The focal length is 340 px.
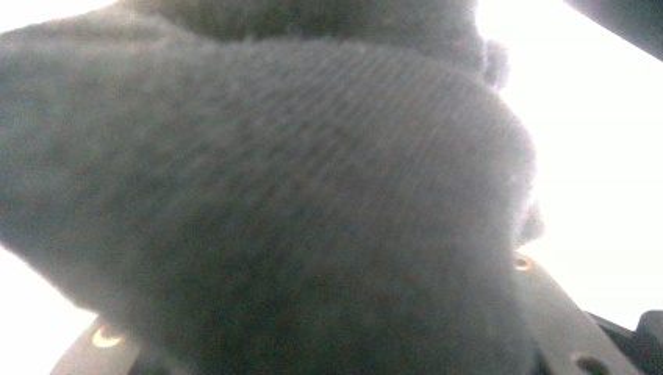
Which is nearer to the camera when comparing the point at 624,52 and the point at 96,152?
the point at 96,152

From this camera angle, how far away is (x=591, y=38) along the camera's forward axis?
36.8cm

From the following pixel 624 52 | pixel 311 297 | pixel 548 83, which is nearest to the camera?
pixel 311 297

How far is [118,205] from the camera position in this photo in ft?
0.173

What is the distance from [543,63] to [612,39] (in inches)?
5.25

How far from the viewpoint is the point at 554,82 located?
30.6 cm

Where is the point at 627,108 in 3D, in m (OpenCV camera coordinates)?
(0.270, -0.071, 0.305)

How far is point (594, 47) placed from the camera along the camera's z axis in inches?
14.08

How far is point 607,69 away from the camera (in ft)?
1.102

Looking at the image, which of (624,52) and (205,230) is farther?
(624,52)

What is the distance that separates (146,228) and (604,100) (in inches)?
15.15

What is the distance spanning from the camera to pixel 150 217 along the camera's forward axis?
5.2 centimetres

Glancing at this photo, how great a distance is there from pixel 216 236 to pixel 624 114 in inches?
14.93

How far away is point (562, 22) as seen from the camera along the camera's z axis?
1.229 feet

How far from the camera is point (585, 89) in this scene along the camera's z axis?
1.012 feet

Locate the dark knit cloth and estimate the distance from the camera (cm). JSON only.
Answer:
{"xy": [272, 194], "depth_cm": 5.3}

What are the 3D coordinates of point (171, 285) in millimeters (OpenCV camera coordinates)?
(-25, 15, 52)

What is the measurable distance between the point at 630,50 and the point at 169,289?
50.4 centimetres
